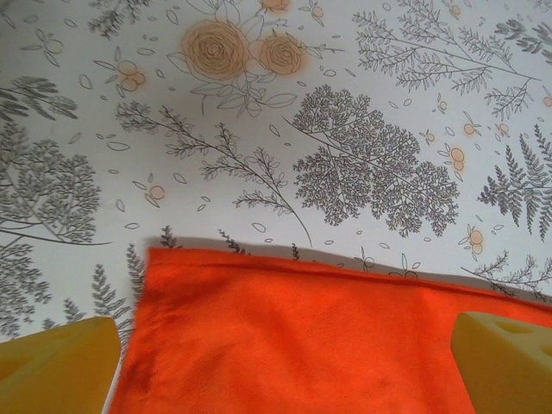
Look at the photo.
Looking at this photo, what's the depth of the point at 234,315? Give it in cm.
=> 17.4 cm
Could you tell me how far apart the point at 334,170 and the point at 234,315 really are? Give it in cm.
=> 10.5 cm
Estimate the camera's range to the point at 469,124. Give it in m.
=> 0.247 m
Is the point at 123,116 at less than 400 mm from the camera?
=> yes
